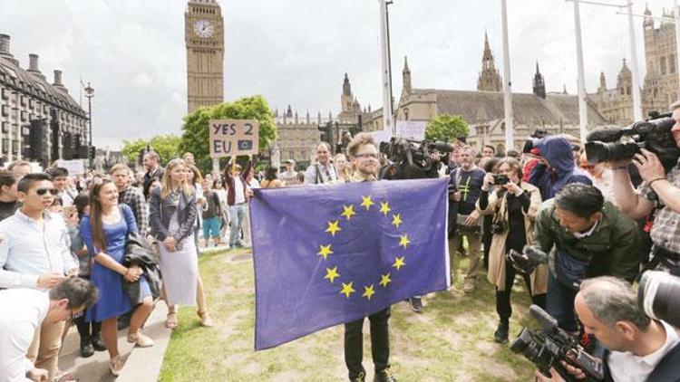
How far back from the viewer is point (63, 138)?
53.2ft

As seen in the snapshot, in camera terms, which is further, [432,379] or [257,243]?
[432,379]

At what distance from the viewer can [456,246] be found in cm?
605

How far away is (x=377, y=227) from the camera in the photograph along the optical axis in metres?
3.37

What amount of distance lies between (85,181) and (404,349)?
15.1 metres

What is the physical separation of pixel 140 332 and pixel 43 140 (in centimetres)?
1223

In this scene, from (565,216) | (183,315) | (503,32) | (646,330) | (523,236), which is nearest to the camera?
(646,330)

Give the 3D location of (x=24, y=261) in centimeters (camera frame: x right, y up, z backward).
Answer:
(-283, -63, -338)

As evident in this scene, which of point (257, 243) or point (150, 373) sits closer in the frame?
point (257, 243)

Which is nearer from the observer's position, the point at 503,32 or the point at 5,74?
the point at 503,32

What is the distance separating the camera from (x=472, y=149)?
18.7 feet

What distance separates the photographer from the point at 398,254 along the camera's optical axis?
3.49 m

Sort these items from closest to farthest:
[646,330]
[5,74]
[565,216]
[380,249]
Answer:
[646,330] < [565,216] < [380,249] < [5,74]

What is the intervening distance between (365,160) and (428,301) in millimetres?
3103

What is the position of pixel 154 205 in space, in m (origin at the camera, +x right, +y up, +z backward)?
(-2.40, -0.18, -4.87)

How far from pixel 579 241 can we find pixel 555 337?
4.22ft

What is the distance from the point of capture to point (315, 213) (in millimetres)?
3201

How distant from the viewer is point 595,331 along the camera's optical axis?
70.7 inches

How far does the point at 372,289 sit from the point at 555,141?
2365 millimetres

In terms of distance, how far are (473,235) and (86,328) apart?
543 centimetres

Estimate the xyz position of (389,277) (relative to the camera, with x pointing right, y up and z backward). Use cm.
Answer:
(45, -79, -342)

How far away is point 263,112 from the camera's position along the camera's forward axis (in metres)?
59.0

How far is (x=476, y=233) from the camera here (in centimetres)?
586
